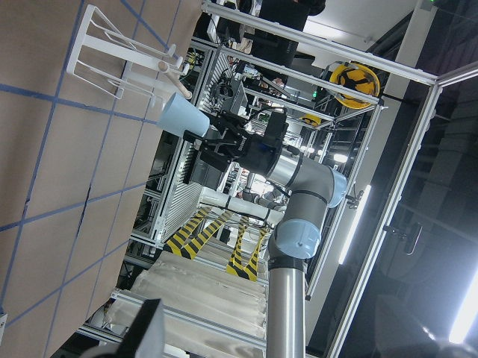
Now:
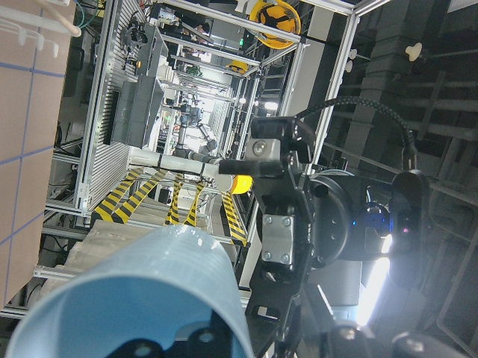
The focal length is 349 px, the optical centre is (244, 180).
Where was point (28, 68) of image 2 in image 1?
[140, 119]
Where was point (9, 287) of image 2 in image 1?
[91, 305]
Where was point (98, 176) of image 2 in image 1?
[174, 211]
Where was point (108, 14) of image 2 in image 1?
[203, 71]
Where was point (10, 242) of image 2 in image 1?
[100, 263]
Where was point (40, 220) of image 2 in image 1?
[125, 247]
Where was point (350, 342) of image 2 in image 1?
out of view
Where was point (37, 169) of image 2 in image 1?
[131, 202]
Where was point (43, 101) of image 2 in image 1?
[146, 145]
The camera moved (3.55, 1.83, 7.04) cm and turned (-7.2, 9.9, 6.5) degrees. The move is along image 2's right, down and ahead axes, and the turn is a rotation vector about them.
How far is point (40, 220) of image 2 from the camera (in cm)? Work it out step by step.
Match in image 1: (125, 247)
Lens distortion: small
Without the rotation = (125, 247) rotated by (7.2, -9.9, -6.5) degrees = (63, 223)
Disparity in x = 63 - 40 = 23 px
Pixels from centre = 63 - 244 = -181 px
Depth = (focal length * move right - pixels from centre * move ahead) / disparity = (349 * 3.55 - (-181) * 7.04) / 23 = (1238.95 - (-1274.24)) / 23 = 2513.19 / 23 = 109.3 cm
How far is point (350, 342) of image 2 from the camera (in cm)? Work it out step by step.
Match in image 1: out of view, so can't triangulate
Estimated depth ~ 11.7 cm
